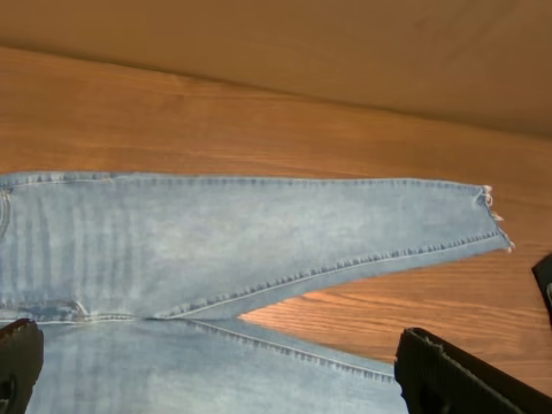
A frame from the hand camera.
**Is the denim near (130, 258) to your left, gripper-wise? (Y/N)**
Y

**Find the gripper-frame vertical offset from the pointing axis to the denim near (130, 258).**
down by 220 millimetres

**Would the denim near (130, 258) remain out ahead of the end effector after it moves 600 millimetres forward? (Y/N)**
N

